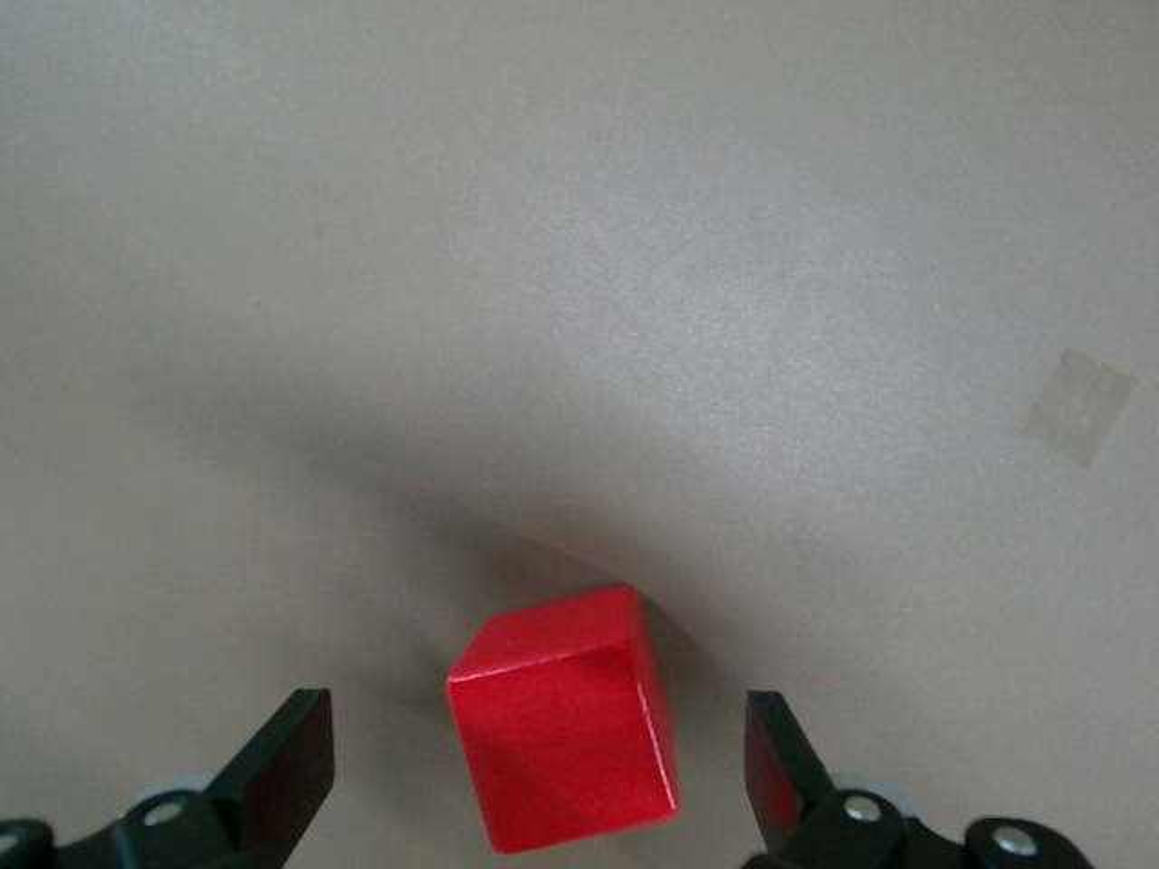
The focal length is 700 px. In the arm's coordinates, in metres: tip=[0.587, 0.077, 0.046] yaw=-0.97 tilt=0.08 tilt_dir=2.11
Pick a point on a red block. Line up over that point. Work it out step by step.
Red block: pixel (556, 692)
Spot straight below the gripper: (545, 693)
Offset right in the image ≈ 0.002 m
Offset up in the image ≈ 0.000 m
Image right, in the arm's axes = (cos(yaw), sin(yaw)) = (cos(-0.97), sin(-0.97)) = (0.565, -0.825)
Image up, in the arm's axes = (-sin(yaw), cos(yaw)) = (0.825, 0.565)
Move = offset right × image right + offset up × image up = 0.002 × (0.565, -0.825) + 0.000 × (0.825, 0.565) = (0.001, -0.002) m
New position = tip + move = (0.587, 0.077) + (0.001, -0.002) = (0.588, 0.075) m
Distance to move = √(0.001² + (-0.002)²) = 0.002 m
Already lined up (within 0.02 m)? 0.002 < 0.02, so yes
